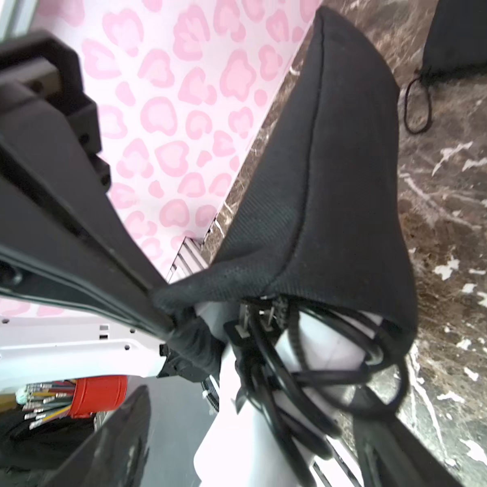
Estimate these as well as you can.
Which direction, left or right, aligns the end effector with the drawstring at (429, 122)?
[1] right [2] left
[1]
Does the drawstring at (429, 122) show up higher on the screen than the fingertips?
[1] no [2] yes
[2]
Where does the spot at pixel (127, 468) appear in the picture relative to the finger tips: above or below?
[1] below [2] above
[1]
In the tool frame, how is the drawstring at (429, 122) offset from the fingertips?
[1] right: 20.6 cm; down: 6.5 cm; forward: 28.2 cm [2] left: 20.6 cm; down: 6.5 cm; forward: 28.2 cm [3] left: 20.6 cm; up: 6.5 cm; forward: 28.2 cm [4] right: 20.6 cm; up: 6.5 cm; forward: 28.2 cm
[4]
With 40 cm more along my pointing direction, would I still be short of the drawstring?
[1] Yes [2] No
[2]
